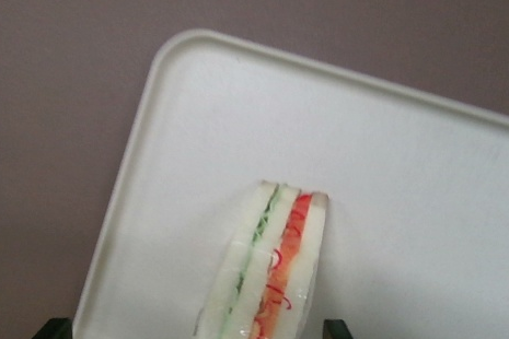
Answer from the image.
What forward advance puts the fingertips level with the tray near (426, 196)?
11.5 centimeters

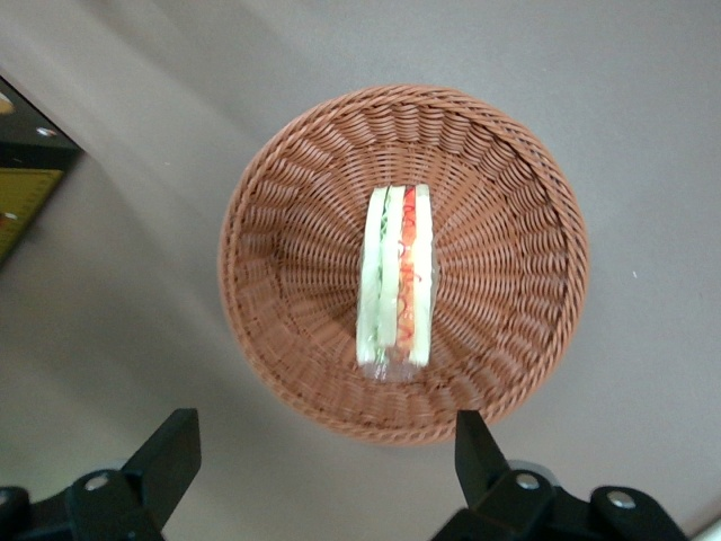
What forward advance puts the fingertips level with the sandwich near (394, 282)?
15.0 centimeters

